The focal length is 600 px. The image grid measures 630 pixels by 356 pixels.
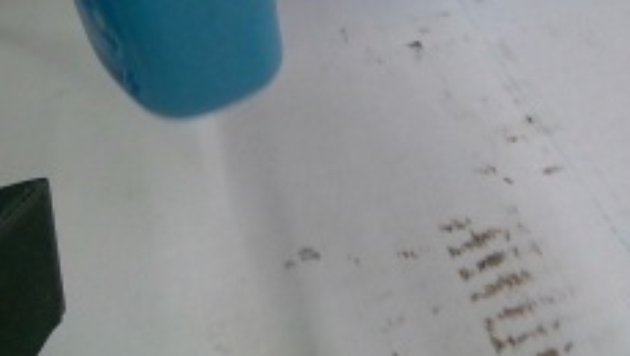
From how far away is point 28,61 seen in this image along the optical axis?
1.083 ft

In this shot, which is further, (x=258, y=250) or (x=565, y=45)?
(x=565, y=45)

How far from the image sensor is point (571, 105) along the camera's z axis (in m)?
0.316

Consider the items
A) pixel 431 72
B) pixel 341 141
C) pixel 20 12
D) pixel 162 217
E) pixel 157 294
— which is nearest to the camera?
pixel 157 294

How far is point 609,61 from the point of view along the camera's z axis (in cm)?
33.5

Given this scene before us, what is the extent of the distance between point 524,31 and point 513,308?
17.3 cm

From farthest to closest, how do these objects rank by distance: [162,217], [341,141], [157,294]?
[341,141], [162,217], [157,294]

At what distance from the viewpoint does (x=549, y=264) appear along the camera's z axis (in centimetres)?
26.5

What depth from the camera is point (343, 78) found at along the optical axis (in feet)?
1.065

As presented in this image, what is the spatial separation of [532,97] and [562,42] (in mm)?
50

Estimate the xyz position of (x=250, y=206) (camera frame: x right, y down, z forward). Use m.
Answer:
(-0.030, 0.013, 0.279)

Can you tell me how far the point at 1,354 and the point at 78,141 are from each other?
24.3cm

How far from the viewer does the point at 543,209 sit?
0.919 ft

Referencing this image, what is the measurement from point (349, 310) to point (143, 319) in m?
0.086

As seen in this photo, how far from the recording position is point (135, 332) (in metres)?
0.245

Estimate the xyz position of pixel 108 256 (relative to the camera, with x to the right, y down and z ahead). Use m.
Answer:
(-0.093, 0.035, 0.264)

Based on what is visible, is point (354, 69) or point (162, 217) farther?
point (354, 69)

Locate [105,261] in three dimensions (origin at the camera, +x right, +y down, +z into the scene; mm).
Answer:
(-93, 37, 262)

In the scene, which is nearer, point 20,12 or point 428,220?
point 428,220

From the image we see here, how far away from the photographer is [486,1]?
14.24 inches

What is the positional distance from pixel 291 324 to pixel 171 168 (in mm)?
99

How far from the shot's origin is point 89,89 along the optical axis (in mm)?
319

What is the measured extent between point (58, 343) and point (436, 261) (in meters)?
0.163
